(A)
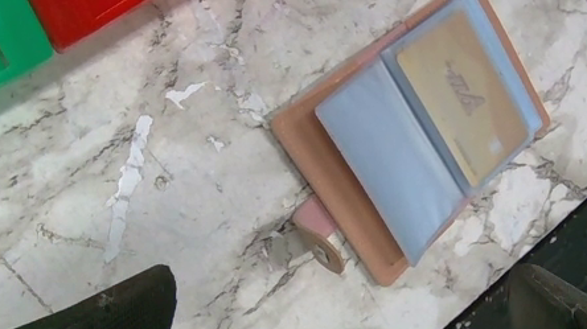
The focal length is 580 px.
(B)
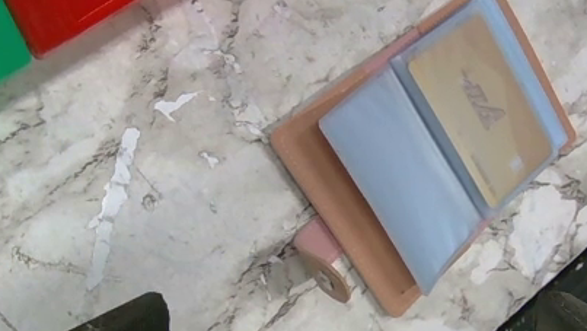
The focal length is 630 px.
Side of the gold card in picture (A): right.
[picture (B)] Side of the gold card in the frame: right.
